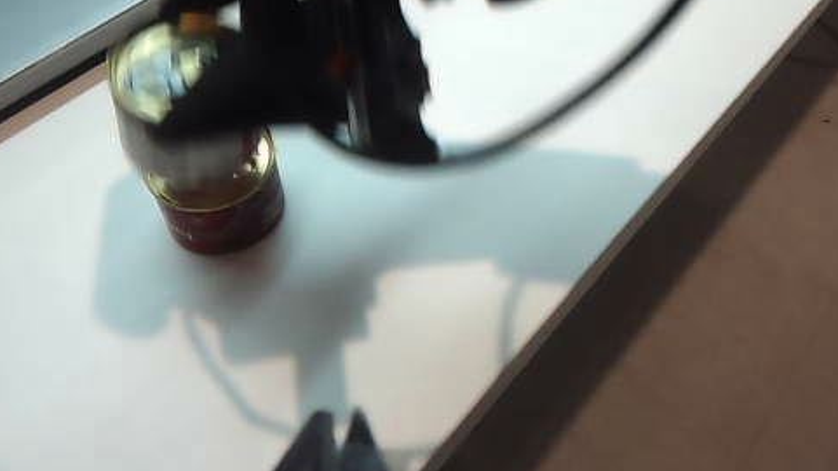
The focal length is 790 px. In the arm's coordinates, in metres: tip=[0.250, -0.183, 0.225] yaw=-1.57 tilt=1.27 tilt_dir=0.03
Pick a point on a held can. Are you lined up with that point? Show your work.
Held can: pixel (166, 75)
Where the gripper would land if it went straight down: below the image
Offset right in the image ≈ -0.085 m
Offset up in the image ≈ 0.161 m
Image right, in the arm's axes = (cos(yaw), sin(yaw)) = (cos(-1.57), sin(-1.57)) = (0.001, -1.000)
Image up, in the arm's axes = (-sin(yaw), cos(yaw)) = (1.000, 0.001)
Move = offset right × image right + offset up × image up = -0.085 × (0.001, -1.000) + 0.161 × (1.000, 0.001) = (0.161, 0.085) m
Goal = tip + move = (0.250, -0.183) + (0.161, 0.085) = (0.411, -0.098) m
Distance to move = √(0.161² + 0.085²) = 0.182 m
Lined up (within 0.02 m)? 0.182 ≥ 0.02, so no
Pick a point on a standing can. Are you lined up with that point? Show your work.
Standing can: pixel (223, 208)
Where the gripper would land if it went straight down: below the image
Offset right in the image ≈ -0.079 m
Offset up in the image ≈ 0.154 m
Image right, in the arm's axes = (cos(yaw), sin(yaw)) = (cos(-1.57), sin(-1.57)) = (0.001, -1.000)
Image up, in the arm's axes = (-sin(yaw), cos(yaw)) = (1.000, 0.001)
Move = offset right × image right + offset up × image up = -0.079 × (0.001, -1.000) + 0.154 × (1.000, 0.001) = (0.154, 0.079) m
Goal = tip + move = (0.250, -0.183) + (0.154, 0.079) = (0.404, -0.104) m
Distance to move = √(0.154² + 0.079²) = 0.173 m
Lined up (within 0.02 m)? 0.173 ≥ 0.02, so no
